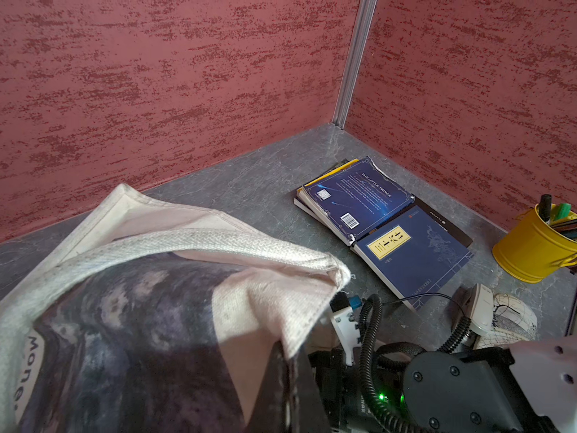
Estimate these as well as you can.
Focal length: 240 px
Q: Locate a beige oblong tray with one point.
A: no beige oblong tray visible
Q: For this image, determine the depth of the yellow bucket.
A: ~0.443 m
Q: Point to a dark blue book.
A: (360,198)
